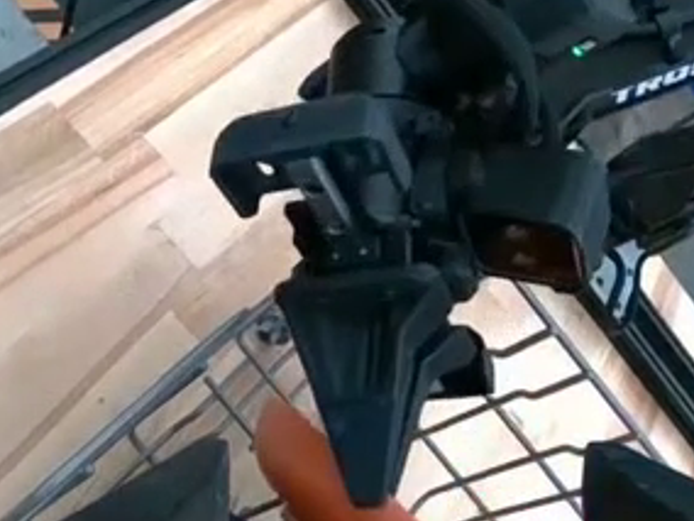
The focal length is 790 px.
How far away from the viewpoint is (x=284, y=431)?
0.29m

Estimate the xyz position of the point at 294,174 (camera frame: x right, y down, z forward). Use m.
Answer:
(-0.017, -0.027, 0.252)

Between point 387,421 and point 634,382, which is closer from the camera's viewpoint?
point 387,421

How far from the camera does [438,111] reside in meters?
0.32

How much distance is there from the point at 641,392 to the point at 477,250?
516 mm

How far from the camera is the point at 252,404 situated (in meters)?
0.47

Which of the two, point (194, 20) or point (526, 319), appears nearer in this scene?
point (194, 20)

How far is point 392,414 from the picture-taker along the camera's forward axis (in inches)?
10.51

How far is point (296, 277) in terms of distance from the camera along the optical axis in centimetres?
29.3

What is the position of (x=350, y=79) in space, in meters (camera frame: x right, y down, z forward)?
(0.001, -0.073, 0.329)

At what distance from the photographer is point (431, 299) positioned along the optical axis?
280mm

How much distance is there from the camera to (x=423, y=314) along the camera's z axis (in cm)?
28.0

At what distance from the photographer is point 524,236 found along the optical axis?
0.971 ft

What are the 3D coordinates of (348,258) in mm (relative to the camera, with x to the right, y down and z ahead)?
(0, 0, 282)

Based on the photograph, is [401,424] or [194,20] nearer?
[401,424]

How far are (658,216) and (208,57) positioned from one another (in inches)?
14.86

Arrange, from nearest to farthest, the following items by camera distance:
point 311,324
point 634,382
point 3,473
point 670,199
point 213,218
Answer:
point 311,324 → point 3,473 → point 213,218 → point 670,199 → point 634,382

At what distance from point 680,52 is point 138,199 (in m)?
0.30

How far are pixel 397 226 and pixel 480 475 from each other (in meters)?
0.33

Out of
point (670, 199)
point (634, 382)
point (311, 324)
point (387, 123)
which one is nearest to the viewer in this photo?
point (387, 123)

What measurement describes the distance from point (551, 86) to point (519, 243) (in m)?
0.06

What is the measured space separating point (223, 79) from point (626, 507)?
506 millimetres

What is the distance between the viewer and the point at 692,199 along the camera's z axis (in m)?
0.64
